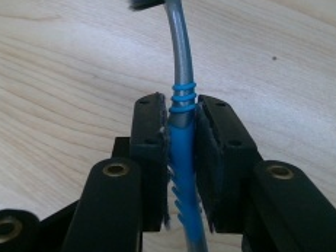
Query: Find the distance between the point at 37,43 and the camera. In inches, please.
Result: 6.8 inches
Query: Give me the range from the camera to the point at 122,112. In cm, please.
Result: 16.4 centimeters
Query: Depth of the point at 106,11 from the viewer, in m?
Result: 0.175 meters
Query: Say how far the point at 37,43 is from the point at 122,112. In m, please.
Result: 0.064 meters
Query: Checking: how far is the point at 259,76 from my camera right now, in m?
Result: 0.166 meters
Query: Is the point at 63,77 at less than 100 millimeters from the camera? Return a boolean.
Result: false
